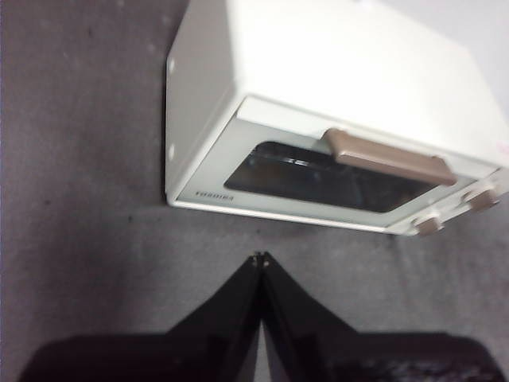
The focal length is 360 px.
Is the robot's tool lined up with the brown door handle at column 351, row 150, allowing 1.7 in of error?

No

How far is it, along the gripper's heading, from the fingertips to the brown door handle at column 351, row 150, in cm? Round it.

16 cm

